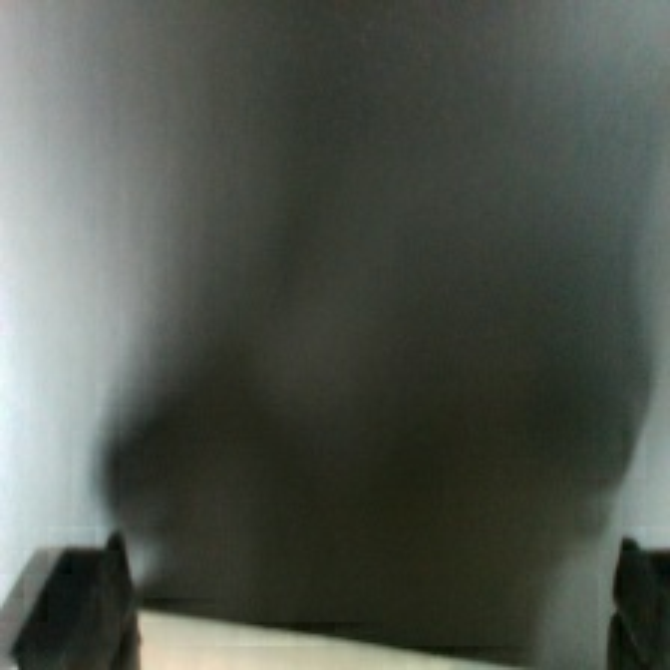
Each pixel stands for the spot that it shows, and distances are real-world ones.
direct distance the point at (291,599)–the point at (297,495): 0.018m.
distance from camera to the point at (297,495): 0.106m.
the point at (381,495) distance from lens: 0.106m.
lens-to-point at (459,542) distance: 0.111m.
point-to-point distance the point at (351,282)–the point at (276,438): 0.026m.
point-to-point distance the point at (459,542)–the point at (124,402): 0.076m.
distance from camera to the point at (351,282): 0.093m.
